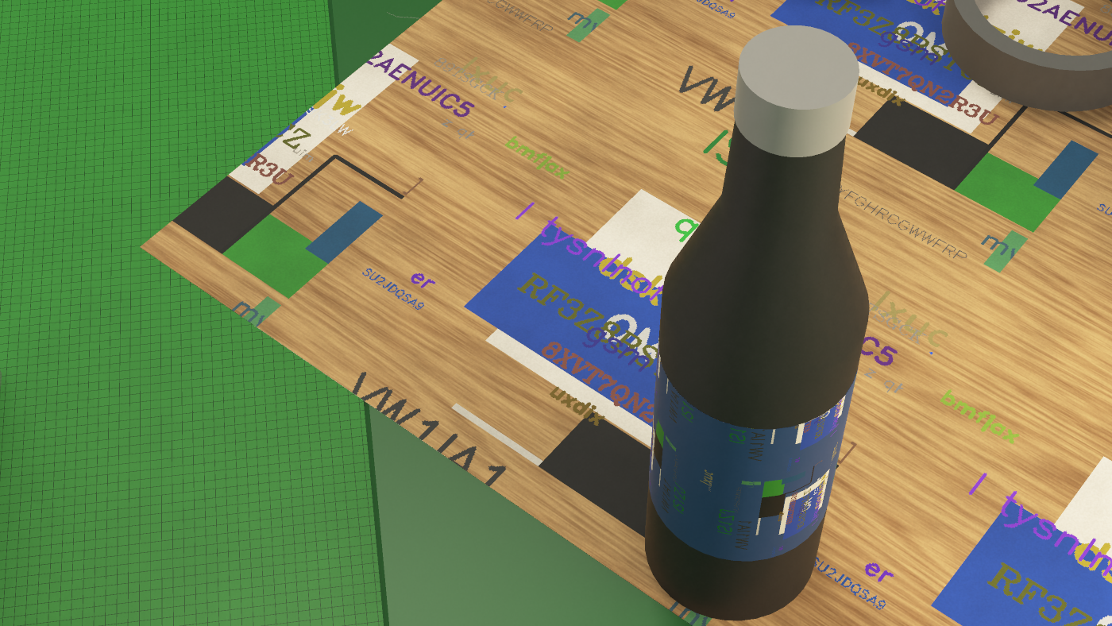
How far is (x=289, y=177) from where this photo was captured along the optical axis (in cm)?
73.8

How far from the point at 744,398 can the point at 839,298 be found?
0.04 meters

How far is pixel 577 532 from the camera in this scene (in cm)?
63.3

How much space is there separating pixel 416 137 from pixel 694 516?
9.86 inches

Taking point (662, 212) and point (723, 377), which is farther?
point (662, 212)

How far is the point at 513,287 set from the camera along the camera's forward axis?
0.70 m

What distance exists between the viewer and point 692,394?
1.715 ft

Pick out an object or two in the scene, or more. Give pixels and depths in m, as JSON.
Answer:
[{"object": "bottle", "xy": [759, 343], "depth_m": 0.497}]

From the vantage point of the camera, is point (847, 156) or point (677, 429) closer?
point (677, 429)

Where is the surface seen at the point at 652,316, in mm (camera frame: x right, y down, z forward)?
(37, 1, 693)

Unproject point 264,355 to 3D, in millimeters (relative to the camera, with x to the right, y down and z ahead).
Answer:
(-232, 34, 1432)

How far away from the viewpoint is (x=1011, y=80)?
2.480ft

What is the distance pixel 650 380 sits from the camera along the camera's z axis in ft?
2.21

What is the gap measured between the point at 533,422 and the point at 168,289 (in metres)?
0.87

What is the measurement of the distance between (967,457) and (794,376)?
17.5 cm

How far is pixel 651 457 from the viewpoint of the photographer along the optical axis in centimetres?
58.2

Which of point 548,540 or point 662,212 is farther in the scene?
point 662,212

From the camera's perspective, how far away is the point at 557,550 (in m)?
0.63
